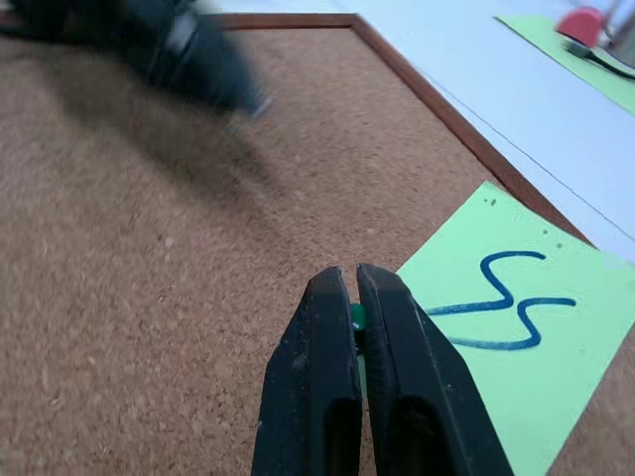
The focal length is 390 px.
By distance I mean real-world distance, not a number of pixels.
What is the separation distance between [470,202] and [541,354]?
0.271 ft

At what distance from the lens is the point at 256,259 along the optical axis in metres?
0.153

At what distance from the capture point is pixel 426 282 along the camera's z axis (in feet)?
0.543

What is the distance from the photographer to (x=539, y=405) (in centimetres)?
14.2

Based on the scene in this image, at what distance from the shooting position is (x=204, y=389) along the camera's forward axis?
0.394 feet

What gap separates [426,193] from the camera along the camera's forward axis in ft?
0.658

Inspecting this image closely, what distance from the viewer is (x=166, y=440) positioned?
0.360 feet

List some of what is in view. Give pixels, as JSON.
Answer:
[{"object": "green pushpin", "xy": [357, 316]}]

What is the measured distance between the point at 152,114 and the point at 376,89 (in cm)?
14.2

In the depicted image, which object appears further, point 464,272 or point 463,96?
point 463,96

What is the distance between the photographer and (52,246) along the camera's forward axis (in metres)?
0.137

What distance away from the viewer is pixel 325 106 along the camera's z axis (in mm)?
228

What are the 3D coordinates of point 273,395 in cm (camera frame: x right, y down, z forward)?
(-0.6, 2.5, 6.3)

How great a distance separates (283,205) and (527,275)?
118mm

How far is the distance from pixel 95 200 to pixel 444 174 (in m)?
0.172

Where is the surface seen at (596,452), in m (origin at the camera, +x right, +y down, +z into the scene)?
(0.101, 0.075, 0.136)

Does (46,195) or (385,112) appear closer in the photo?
(46,195)

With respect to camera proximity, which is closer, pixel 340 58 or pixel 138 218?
pixel 138 218
